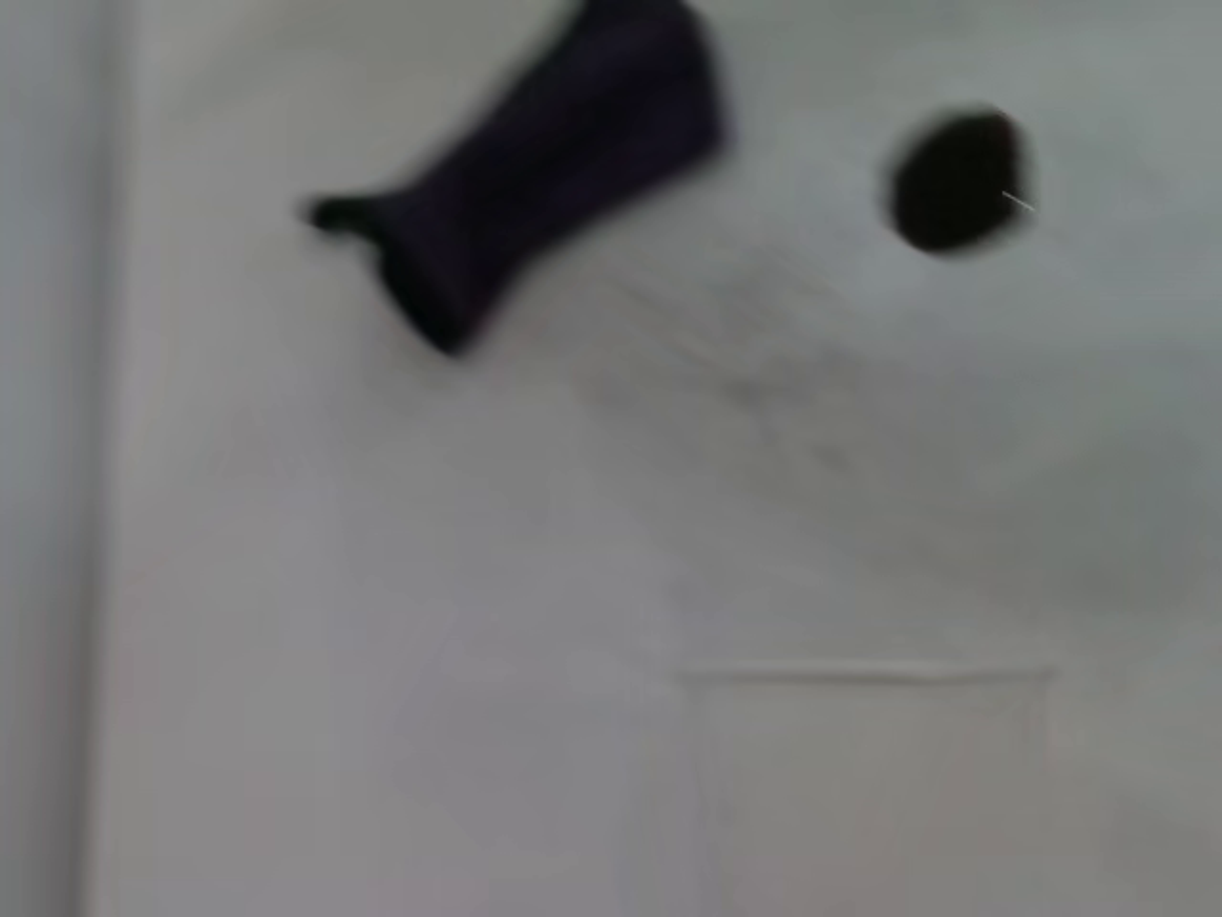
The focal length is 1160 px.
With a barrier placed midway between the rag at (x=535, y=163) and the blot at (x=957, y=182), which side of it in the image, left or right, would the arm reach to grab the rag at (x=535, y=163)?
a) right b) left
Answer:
b
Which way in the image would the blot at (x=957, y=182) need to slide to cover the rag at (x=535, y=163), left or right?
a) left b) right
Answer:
a
